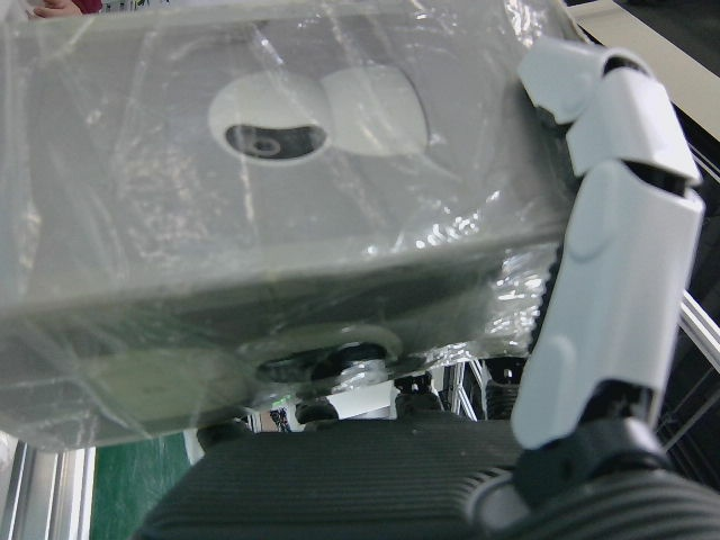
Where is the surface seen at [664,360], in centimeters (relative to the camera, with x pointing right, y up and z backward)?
(5.3, -1.5, -9.2)

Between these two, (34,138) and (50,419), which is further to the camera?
(50,419)

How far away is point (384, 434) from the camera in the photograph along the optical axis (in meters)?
0.12

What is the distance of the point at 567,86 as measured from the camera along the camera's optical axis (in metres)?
0.11

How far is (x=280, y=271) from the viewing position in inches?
4.40

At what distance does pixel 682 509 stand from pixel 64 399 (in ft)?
0.49

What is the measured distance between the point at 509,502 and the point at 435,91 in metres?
0.10

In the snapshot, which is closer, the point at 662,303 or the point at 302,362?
the point at 662,303

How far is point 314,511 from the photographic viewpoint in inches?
3.92

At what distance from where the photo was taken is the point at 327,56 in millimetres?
134

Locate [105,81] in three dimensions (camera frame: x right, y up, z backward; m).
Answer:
(-0.062, 0.046, -0.125)

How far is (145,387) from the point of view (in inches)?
5.87

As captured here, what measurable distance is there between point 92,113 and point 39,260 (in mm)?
37

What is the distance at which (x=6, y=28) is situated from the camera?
12.8 cm

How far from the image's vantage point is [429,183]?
12.1 cm

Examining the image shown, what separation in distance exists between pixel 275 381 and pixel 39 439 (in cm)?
8.3

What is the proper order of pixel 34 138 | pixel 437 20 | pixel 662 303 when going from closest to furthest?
pixel 662 303 < pixel 34 138 < pixel 437 20

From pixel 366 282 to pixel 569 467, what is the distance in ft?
0.18

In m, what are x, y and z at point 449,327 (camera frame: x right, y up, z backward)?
(0.026, -0.016, -0.155)

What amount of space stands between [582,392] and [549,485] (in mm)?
18

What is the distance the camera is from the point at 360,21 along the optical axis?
0.453 feet

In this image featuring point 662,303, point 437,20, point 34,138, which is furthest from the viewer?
point 437,20

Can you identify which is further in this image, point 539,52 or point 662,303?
point 539,52
